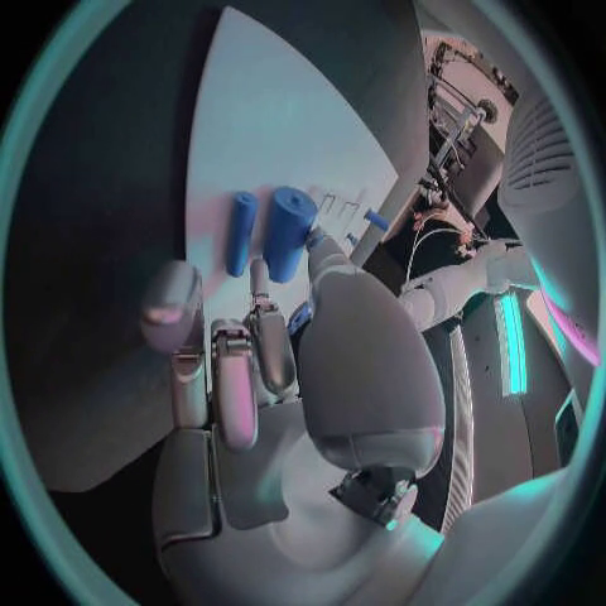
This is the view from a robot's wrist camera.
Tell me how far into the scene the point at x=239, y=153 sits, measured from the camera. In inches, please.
About 3.1 inches.
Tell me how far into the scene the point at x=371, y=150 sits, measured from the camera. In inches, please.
About 6.5 inches.
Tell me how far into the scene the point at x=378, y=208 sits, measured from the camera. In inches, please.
About 13.3 inches.
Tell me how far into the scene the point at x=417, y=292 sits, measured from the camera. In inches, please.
About 14.1 inches.
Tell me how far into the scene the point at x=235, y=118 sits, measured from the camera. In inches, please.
About 2.5 inches.
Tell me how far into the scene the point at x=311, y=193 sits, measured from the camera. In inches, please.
About 5.8 inches.
